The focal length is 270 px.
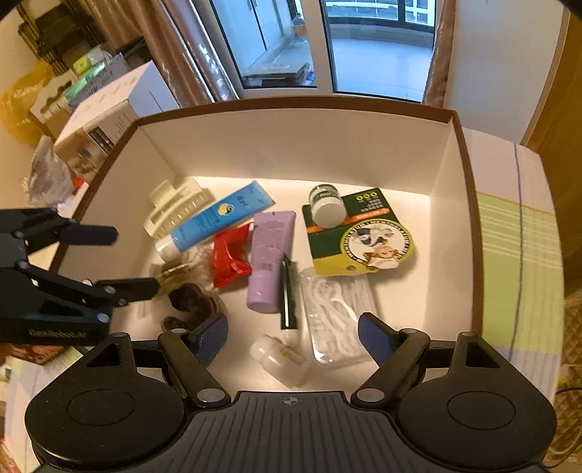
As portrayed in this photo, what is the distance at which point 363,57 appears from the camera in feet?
5.750

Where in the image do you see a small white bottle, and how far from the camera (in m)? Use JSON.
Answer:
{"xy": [280, 355], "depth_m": 0.210}

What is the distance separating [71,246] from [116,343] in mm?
217

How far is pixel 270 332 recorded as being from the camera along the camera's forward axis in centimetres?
24.1

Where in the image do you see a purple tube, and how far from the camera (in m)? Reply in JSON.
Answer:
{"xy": [269, 254], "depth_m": 0.253}

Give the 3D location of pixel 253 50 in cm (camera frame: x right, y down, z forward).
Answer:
(-27.6, -161.3, 173.3)

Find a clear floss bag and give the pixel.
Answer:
(334,306)

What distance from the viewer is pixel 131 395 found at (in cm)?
5.0

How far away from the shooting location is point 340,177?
0.283 m

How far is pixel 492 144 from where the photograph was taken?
0.278 metres

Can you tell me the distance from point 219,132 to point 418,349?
26.6 cm

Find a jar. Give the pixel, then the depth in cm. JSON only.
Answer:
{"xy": [329, 209], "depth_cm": 24.2}

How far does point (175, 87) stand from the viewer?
1172 mm

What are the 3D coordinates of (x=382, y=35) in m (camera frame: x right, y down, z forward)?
(0.909, -2.066, 1.867)

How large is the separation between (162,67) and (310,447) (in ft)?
5.093

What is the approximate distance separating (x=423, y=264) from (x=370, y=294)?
0.068 m

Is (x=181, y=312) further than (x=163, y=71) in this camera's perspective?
No

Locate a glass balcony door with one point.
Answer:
[378,47]

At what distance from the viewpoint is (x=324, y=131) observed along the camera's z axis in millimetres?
227

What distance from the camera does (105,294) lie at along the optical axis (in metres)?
0.134

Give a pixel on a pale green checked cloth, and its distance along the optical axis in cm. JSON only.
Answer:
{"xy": [516, 254], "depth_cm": 21.4}

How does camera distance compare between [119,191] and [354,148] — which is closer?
[354,148]

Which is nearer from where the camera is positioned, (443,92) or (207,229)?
(207,229)
